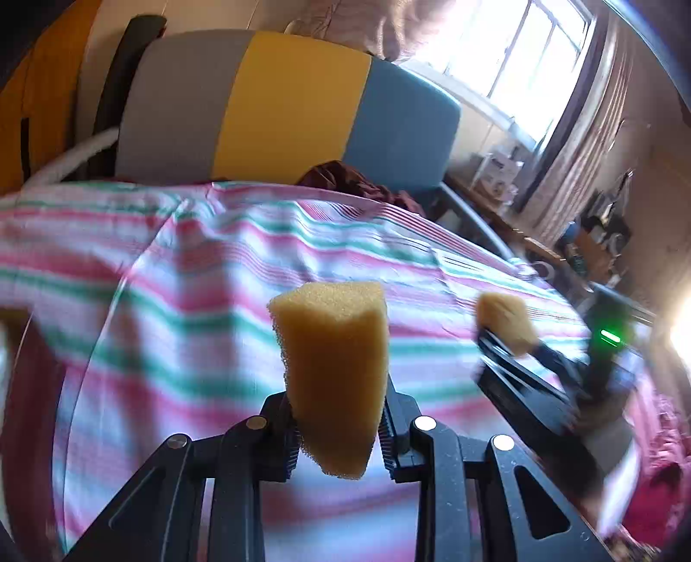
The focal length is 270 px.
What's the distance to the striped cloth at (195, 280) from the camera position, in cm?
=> Around 18.5 centimeters.
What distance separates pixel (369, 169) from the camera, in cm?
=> I'd say 74.7 centimeters.
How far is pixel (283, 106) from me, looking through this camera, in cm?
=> About 58.5 centimeters from the camera.
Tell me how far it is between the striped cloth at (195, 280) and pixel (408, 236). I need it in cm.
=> I'd say 27.7 centimeters.
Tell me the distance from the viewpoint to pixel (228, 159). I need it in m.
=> About 0.641 meters.
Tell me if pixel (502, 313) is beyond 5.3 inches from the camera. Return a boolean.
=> True
